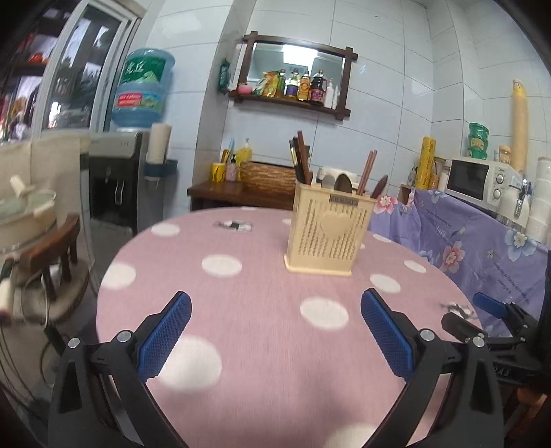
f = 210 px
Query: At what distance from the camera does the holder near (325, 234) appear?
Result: about 35.6 cm
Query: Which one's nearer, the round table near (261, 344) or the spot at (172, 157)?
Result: the round table near (261, 344)
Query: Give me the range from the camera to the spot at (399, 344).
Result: about 6.5 cm
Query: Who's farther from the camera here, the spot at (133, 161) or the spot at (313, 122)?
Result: the spot at (313, 122)
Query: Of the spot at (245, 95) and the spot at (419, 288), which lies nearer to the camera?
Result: the spot at (419, 288)
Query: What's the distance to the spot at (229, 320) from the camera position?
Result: about 24.0 cm
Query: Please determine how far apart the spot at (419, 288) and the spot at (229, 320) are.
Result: about 39.4 cm
